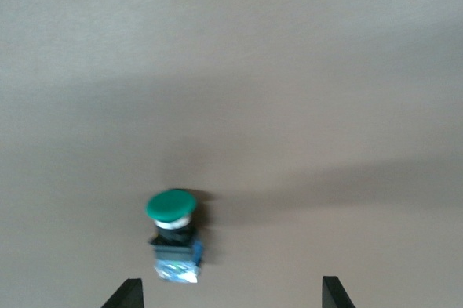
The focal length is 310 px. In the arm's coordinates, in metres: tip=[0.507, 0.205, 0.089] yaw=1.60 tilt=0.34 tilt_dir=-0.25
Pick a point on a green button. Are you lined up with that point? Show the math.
Green button: at (174, 237)
Where the gripper would land: (252, 194)
Error right in the image ≈ -0.062 m
Error up in the image ≈ -0.026 m
Image right, in the arm's axes = (cos(yaw), sin(yaw)) = (cos(1.60), sin(1.60)) = (-0.029, 1.000)
Image up, in the arm's axes = (-sin(yaw), cos(yaw)) = (-1.000, -0.029)
Move = error right · image right + error up · image up = -0.062 · (-0.029, 1.000) + (-0.026) · (-1.000, -0.029) = (0.028, -0.061) m
Goal = tip + move = (0.507, 0.205) + (0.028, -0.061) = (0.535, 0.144) m
Distance to move = √(0.028² + (-0.061)²) = 0.067 m
Lined up (within 0.02 m)? 0.067 ≥ 0.02, so no
